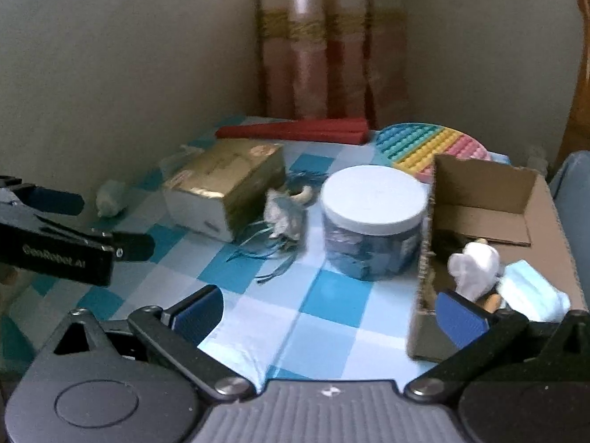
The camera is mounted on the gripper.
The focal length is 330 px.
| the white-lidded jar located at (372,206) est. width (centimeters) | 8.7 |
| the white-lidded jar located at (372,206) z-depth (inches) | 11.1 |
